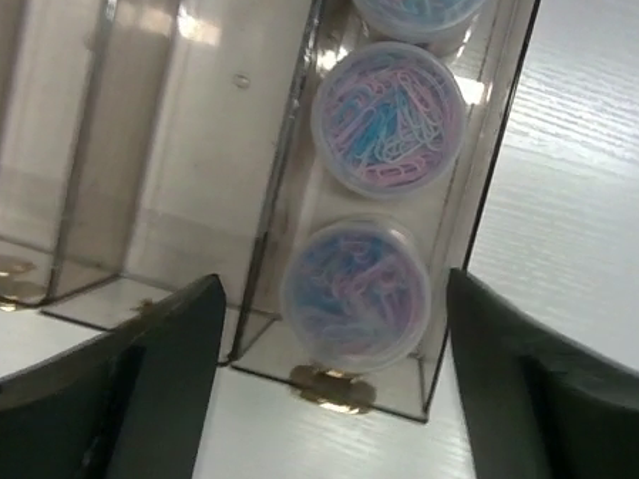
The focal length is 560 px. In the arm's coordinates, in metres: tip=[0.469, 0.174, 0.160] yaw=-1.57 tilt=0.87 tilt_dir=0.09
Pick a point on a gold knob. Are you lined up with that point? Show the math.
Gold knob: at (332, 388)
Where the gripper would land if it went straight down: (361, 260)
Offset right in the image ~ -0.013 m
Offset up in the image ~ -0.053 m
Image right, in the arm's axes = (cos(yaw), sin(yaw)) = (cos(-1.57), sin(-1.57)) = (0.001, -1.000)
Image up, in the arm's axes = (-sin(yaw), cos(yaw)) = (1.000, 0.001)
Move = offset right * image right + offset up * image up = -0.013 * (0.001, -1.000) + (-0.053) * (1.000, 0.001) = (-0.053, 0.013) m
Goal = tip + move = (0.469, 0.174) + (-0.053, 0.013) = (0.416, 0.187) m
Length of the move = sqrt((-0.053)**2 + 0.013**2) = 0.055 m
Lined up (within 0.02 m)? 0.055 >= 0.02, so no
